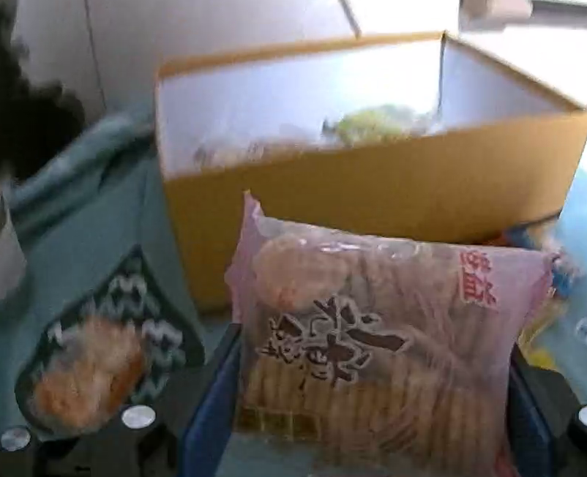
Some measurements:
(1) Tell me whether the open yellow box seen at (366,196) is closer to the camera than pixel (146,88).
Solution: yes
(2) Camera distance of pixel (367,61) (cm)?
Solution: 44.7 centimetres
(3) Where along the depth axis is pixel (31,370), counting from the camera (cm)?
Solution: 27.7 centimetres
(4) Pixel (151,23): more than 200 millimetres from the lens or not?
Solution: yes
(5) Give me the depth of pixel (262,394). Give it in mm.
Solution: 105 millimetres
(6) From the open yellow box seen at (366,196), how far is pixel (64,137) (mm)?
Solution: 332 millimetres
